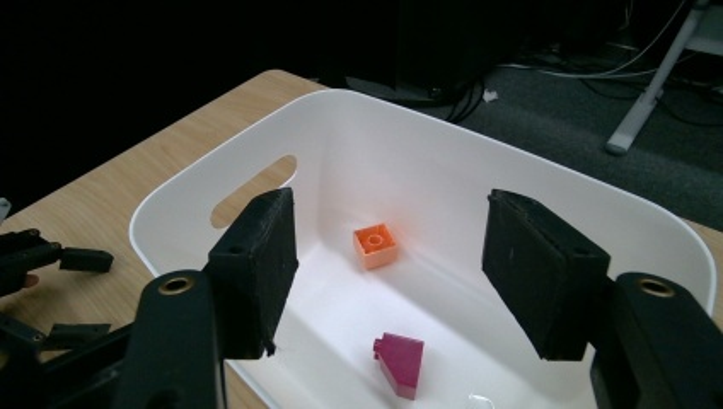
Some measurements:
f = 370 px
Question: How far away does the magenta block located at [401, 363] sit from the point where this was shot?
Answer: It's about 251 mm away.

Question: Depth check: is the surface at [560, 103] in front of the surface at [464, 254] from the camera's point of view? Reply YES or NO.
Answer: NO

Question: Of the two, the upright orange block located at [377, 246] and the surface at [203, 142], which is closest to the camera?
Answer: Should be the upright orange block located at [377, 246].

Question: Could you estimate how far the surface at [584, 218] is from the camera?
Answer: Depth: 210 mm.

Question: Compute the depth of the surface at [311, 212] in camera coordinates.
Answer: I'd estimate 344 mm.

